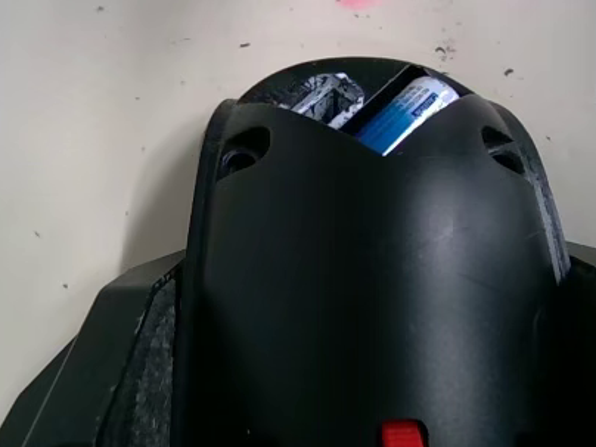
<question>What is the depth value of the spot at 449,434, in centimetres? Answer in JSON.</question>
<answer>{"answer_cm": 7.2}</answer>
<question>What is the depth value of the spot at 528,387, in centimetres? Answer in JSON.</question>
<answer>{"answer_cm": 7.6}</answer>
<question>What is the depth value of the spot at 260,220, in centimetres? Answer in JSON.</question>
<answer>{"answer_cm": 8.5}</answer>
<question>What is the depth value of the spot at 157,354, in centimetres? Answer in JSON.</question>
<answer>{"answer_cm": 7.3}</answer>
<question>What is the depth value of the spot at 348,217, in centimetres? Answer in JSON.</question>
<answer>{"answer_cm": 8.5}</answer>
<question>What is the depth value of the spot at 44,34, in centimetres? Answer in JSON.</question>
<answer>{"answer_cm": 14.1}</answer>
